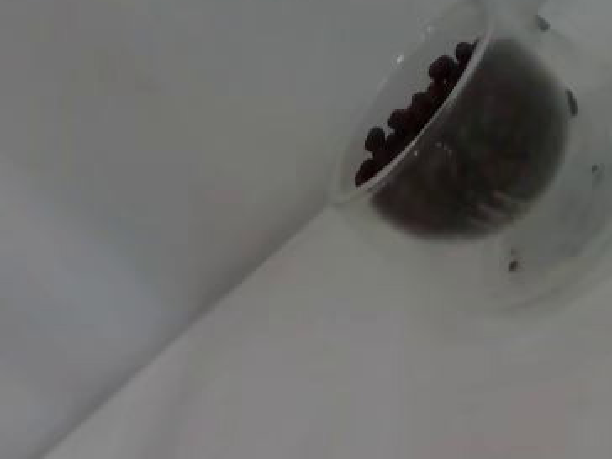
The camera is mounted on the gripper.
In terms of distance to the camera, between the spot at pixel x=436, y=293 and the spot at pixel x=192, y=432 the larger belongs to the spot at pixel x=192, y=432.
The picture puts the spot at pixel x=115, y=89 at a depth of 603 millimeters.
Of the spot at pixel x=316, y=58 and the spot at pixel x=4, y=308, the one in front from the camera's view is the spot at pixel x=316, y=58.
